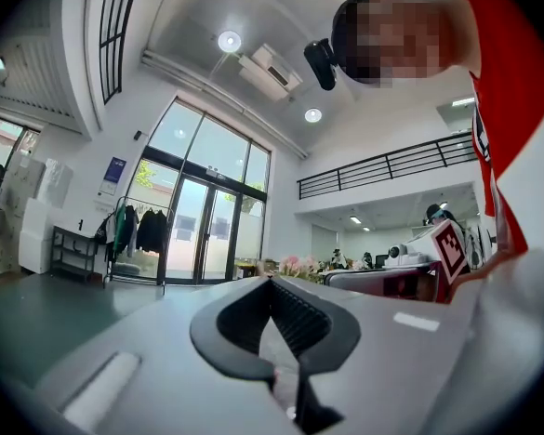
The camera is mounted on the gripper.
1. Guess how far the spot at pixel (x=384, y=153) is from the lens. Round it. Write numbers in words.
Ten feet.
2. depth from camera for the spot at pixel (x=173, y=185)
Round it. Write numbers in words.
Nine feet.
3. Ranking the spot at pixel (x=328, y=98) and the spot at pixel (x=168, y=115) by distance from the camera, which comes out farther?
The spot at pixel (x=328, y=98).
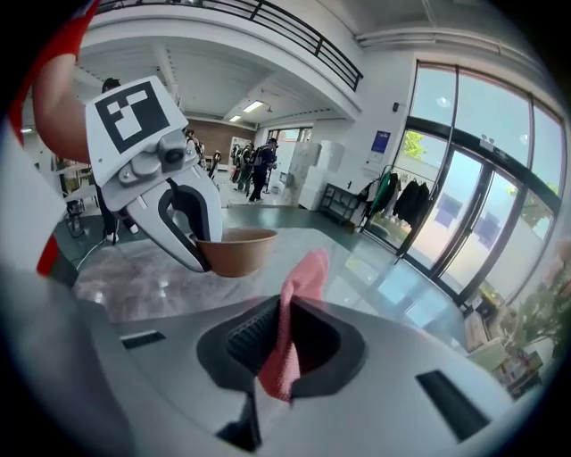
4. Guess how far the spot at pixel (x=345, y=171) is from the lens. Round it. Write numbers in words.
Nine feet.
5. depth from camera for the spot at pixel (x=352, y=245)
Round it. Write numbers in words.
Seven feet.
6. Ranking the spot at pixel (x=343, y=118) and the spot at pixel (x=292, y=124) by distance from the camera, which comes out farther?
The spot at pixel (x=292, y=124).
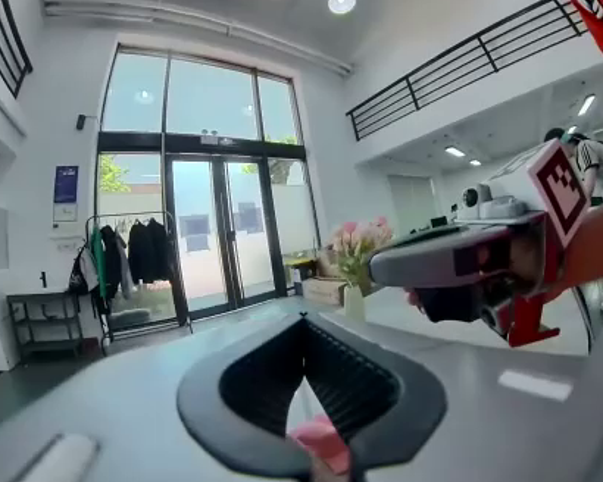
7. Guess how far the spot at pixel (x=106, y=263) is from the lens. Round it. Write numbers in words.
Six feet.
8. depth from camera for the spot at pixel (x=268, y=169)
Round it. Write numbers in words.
Twelve feet.
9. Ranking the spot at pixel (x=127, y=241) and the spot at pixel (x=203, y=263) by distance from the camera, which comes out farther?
The spot at pixel (x=203, y=263).
